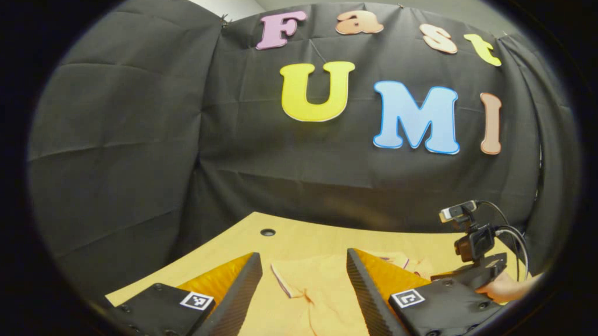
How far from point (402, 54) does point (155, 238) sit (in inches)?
64.37

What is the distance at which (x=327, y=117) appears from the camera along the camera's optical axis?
2.596ft

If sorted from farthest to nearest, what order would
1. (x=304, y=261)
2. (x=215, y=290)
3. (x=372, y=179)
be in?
(x=372, y=179) > (x=304, y=261) > (x=215, y=290)

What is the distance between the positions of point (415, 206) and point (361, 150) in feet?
1.165

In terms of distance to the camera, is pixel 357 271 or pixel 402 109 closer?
pixel 357 271

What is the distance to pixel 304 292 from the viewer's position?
359 millimetres

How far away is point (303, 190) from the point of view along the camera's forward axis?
2.694ft

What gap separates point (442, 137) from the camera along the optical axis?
0.594 meters

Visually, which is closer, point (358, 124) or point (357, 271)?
point (357, 271)

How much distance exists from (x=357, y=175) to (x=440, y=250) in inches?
19.43

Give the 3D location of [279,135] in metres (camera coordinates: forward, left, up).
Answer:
(0.860, 0.092, 0.176)

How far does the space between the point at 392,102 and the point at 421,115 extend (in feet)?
0.474

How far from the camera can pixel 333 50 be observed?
77.5cm

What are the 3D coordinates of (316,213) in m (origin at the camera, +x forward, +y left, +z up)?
(0.804, -0.076, -0.228)

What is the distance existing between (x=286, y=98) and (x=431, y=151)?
72.0 cm

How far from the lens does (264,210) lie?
890 mm

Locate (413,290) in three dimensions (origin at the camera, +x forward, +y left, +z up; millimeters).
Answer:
(60, -57, -71)

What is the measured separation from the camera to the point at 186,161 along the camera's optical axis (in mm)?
945

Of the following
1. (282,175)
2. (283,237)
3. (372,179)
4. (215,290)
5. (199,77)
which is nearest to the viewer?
(215,290)

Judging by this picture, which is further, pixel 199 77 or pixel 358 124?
pixel 199 77

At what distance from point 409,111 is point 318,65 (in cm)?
51.4

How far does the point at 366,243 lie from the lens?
585 mm

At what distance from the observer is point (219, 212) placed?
1007mm
